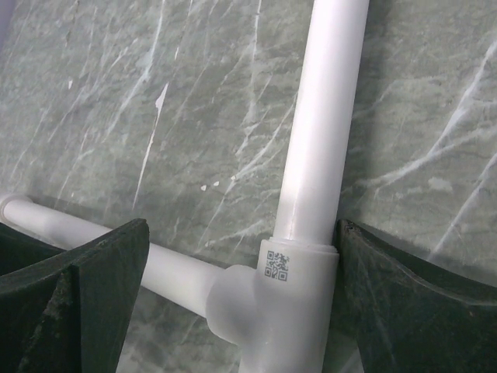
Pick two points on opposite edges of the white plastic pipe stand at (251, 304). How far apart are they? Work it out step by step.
Real span ≈ 5.3 cm
Edges: (208, 299), (329, 315)
Span in pixels = √((329 - 208)² + (315 - 299)²) = 122 px
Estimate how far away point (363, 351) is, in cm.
11.4
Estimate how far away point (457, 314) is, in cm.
6.1
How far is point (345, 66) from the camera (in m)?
0.145
